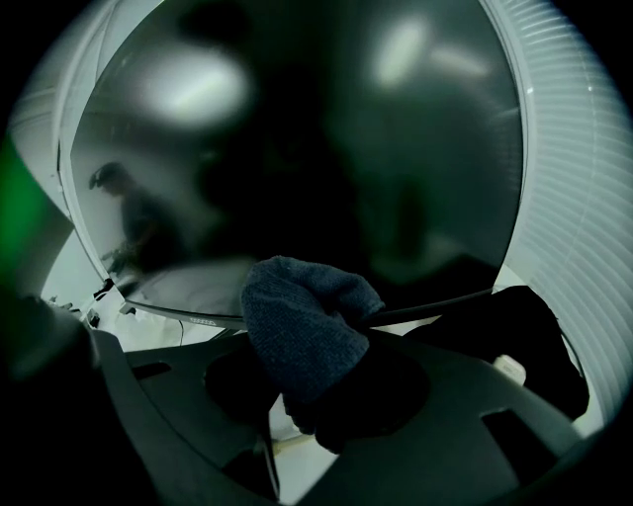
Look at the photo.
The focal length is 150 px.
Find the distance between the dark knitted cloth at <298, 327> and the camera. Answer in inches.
3.2

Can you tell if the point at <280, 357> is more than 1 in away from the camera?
yes

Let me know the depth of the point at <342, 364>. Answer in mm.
71

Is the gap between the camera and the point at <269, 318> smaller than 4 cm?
no

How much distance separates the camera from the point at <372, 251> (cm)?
9.3

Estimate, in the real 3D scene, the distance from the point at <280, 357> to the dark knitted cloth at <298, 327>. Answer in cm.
2.0

